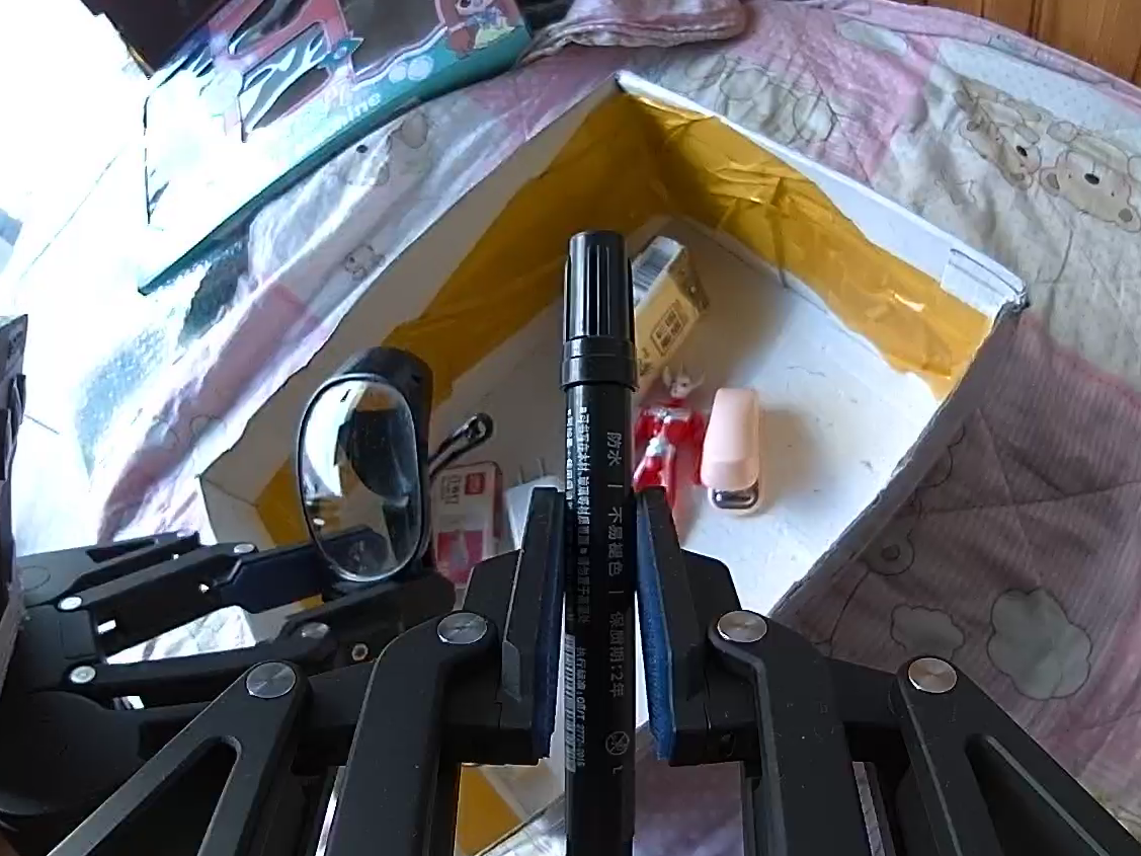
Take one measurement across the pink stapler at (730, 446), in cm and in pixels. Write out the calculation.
Actual size ≈ 6.0 cm
Opposite edges: (730, 388), (730, 510)
Size in pixels = 510 − 388 = 122 px
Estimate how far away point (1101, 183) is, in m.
0.300
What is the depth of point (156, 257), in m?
0.528
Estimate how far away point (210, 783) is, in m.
0.049
